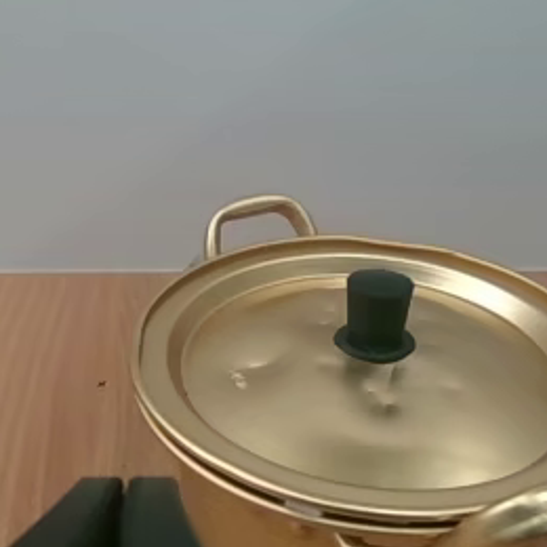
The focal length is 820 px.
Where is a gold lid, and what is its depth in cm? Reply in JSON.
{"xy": [505, 400], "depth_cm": 26.6}
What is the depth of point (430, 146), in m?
0.465
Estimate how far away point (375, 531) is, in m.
0.221
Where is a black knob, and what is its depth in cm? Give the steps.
Position in the image: (375, 337)
Opposite edges: (375, 270), (375, 362)
Size in the image = 362 − 270 = 92 px
Actual size ≈ 3.2 cm
Distance from the camera = focal length × actual size ÷ size in the image = 820 × 3.2 ÷ 92 = 28.5 cm
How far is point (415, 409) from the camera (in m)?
0.258
